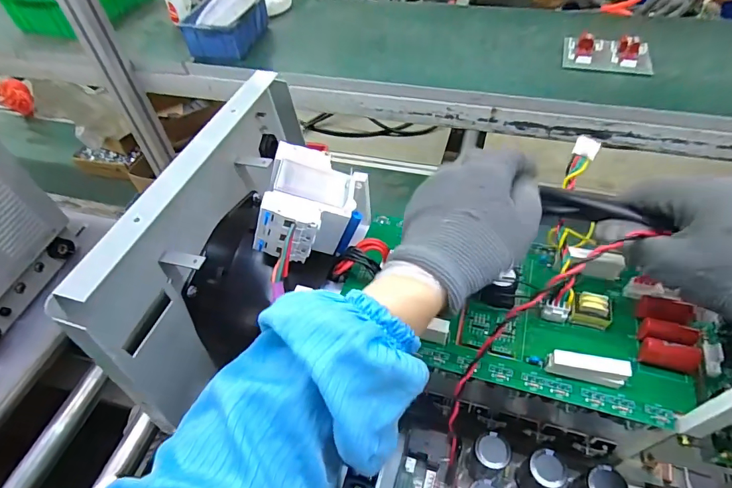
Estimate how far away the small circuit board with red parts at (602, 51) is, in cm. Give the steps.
Endpoints: (562, 50), (650, 57)
Real size: about 12.8 cm
Size in pixels = sqrt((650 - 562)^2 + (57 - 50)^2) = 88 px
Focal length: about 420 px
Distance = focal length * real size / size in pixels = 420 * 12.8 / 88 = 61.1 cm
